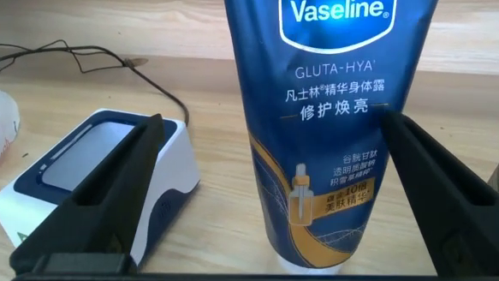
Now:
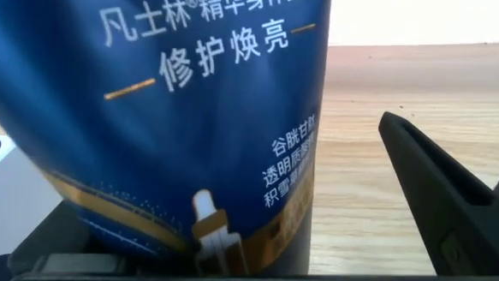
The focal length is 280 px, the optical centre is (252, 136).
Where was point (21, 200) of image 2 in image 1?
[184, 159]
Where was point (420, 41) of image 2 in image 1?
[469, 72]
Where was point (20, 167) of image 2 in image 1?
[186, 139]
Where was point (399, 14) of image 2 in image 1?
[450, 47]
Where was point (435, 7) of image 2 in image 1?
[486, 43]
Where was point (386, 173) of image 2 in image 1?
hidden
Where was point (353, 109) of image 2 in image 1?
hidden
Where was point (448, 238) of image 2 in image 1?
on the gripper
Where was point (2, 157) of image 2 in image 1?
[182, 132]
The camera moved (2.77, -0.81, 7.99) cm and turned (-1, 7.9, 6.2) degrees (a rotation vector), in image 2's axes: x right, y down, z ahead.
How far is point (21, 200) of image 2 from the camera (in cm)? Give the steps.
Match in image 1: (184, 159)
Lens distortion: small
Without the rotation = (184, 159) rotated by (1, -7.9, -6.2) degrees = (144, 165)
Shift in x = 144 − 21 = 123 px
Pixels from centre = 144 − 252 = -108 px
Depth = (focal length × move right − pixels from centre × move ahead) / shift = (280 × 2.77 − (-108) × 7.99) / 123 = (775.6 − (-862.92)) / 123 = 1638.52 / 123 = 13.3 cm
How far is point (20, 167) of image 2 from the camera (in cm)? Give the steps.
Match in image 1: (186, 139)
Lens distortion: small
Without the rotation = (186, 139) rotated by (1, -7.9, -6.2) degrees = (144, 144)
Shift in x = 144 − 20 = 124 px
Pixels from centre = 144 − 252 = -108 px
Depth = (focal length × move right − pixels from centre × move ahead) / shift = (280 × 2.77 − (-108) × 7.99) / 124 = (775.6 − (-862.92)) / 124 = 1638.52 / 124 = 13.2 cm
